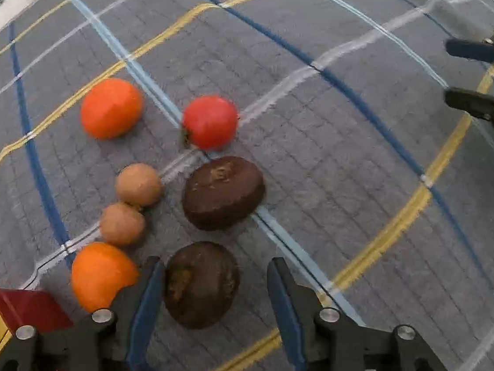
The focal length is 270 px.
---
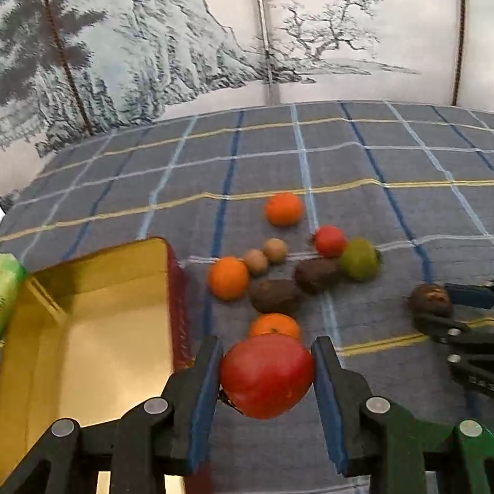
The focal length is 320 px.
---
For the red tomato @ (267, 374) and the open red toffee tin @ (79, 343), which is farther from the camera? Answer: the open red toffee tin
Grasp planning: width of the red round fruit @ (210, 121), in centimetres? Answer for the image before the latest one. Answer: 3 centimeters
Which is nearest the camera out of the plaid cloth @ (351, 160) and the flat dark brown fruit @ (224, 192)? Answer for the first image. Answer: the flat dark brown fruit
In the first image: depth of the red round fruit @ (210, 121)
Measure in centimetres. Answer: 14 centimeters
